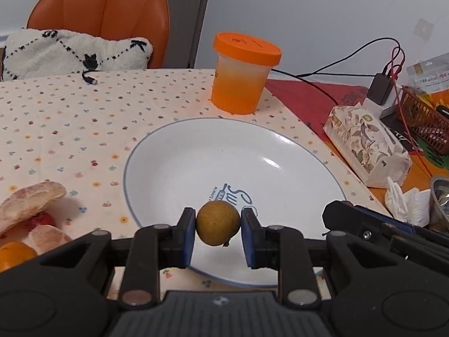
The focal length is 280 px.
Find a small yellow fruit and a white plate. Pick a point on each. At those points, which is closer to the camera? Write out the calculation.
Small yellow fruit: at (217, 223), depth ≈ 13.8 cm
White plate: at (194, 162), depth ≈ 29.1 cm
Compare the depths: 13.8 < 29.1
Closer to the camera: small yellow fruit
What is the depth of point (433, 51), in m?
0.586
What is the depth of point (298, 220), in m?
0.258
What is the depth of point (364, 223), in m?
0.139
